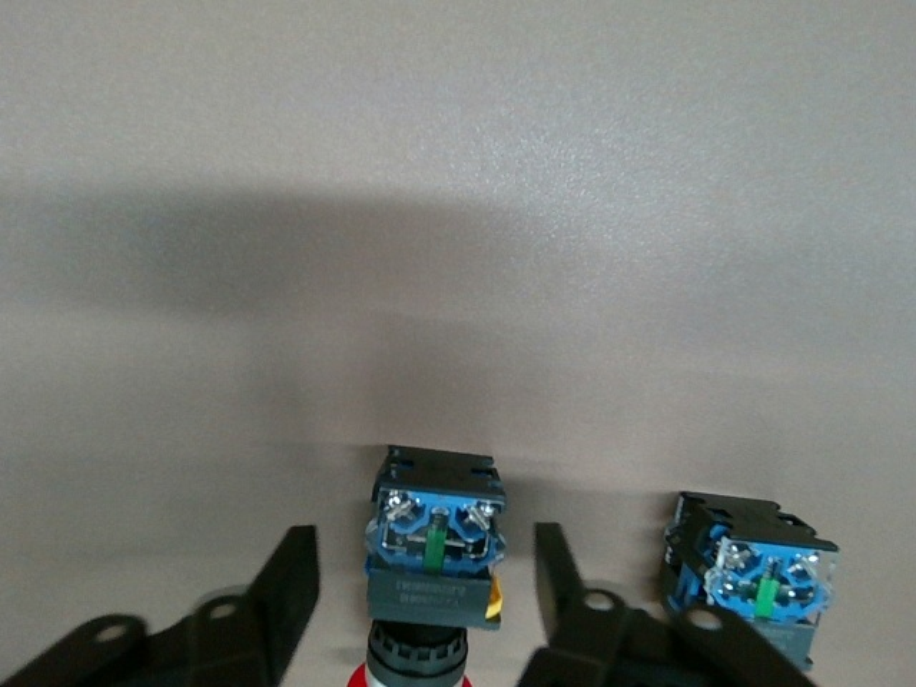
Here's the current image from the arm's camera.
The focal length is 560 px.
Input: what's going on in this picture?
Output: a black two-fingered gripper is over a plain light grey surface, with one blue and black switch-like part between its fingers and a similar one off to the right.
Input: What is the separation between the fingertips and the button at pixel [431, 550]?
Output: 25 mm
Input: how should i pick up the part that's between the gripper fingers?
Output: gently, by the sides of its body
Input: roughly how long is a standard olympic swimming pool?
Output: 50 metres
